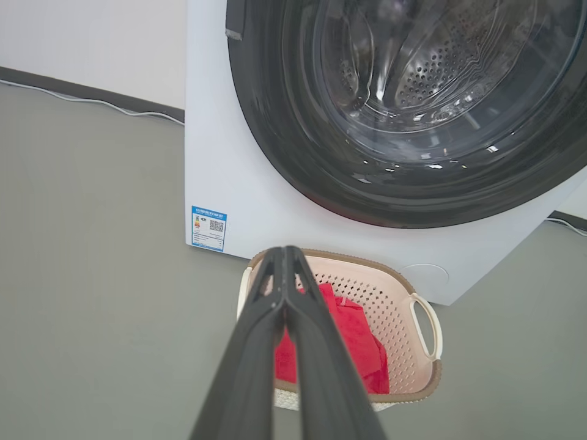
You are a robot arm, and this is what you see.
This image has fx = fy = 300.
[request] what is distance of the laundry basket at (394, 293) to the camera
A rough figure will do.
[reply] 57 centimeters
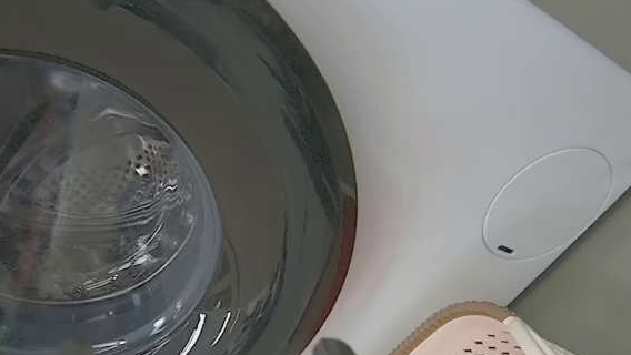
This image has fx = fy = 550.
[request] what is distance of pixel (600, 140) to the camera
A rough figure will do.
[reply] 53 centimeters
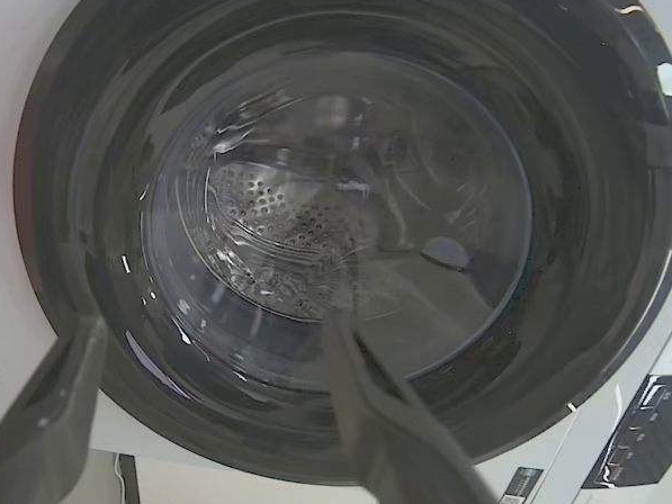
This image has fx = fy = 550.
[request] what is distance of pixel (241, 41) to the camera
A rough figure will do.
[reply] 41 centimeters
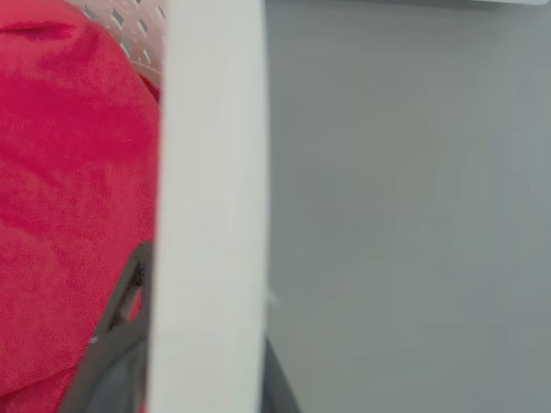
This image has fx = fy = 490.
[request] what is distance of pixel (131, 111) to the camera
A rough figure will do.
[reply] 15 centimeters
